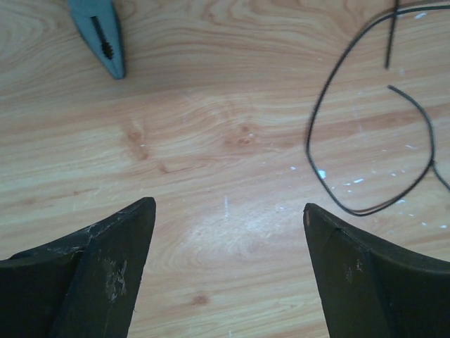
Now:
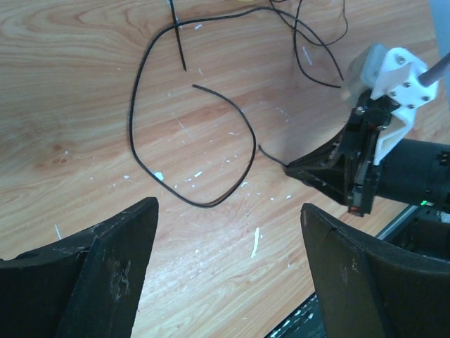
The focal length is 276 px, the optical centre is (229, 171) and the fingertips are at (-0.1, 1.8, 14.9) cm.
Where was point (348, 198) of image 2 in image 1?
out of view
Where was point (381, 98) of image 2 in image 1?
out of view
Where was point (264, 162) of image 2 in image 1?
[432, 184]
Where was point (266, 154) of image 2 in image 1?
[438, 177]
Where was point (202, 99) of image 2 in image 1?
[392, 104]
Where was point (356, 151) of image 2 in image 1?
out of view
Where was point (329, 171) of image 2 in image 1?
out of view
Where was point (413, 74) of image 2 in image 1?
out of view
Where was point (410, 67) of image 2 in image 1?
out of view
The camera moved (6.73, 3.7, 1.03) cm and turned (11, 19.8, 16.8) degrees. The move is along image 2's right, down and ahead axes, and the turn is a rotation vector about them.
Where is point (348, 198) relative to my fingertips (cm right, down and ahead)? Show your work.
Match in image 1: out of view, so can't triangulate
Estimated depth ≈ 26.5 cm
Right of the camera = (x - centre x) * depth / focal length = (348 - 229) * 26.5 / 276 = 11.4 cm
Down from the camera = (y - centre y) * depth / focal length = (198 - 171) * 26.5 / 276 = 2.6 cm
Offset = (right, down, depth) - fingertips = (11.4, 2.6, 26.5) - (-0.1, 1.8, 14.9) = (11.5, 0.8, 11.6) cm
Between the fingers? no
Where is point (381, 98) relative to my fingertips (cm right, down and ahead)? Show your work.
Match in image 1: out of view, so can't triangulate
Estimated depth ≈ 17.7 cm
Right of the camera ≈ 9.9 cm
Down from the camera ≈ -4.7 cm
Offset = (right, down, depth) - fingertips = (9.9, -4.7, 17.7) - (-0.1, 1.8, 14.9) = (10.0, -6.5, 2.8) cm
Between the fingers? no
